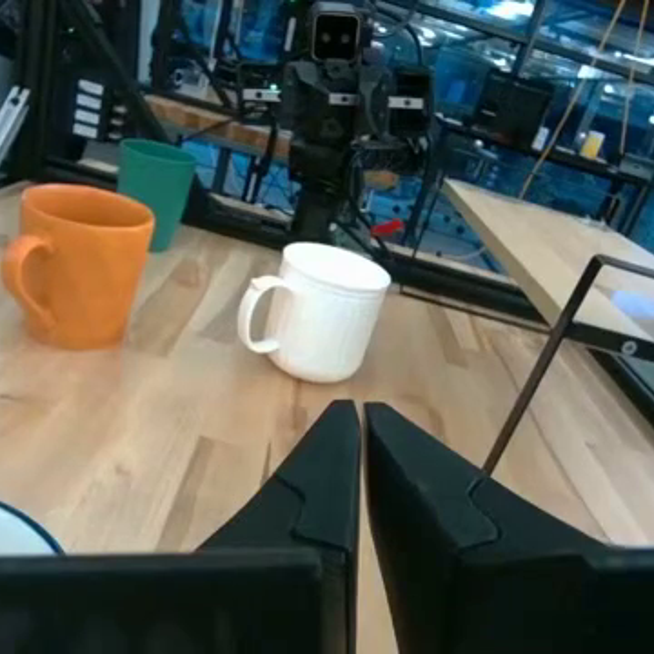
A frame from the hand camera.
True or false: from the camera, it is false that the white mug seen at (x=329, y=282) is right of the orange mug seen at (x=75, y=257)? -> False
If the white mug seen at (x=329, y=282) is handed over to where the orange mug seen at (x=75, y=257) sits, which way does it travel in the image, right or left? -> Left
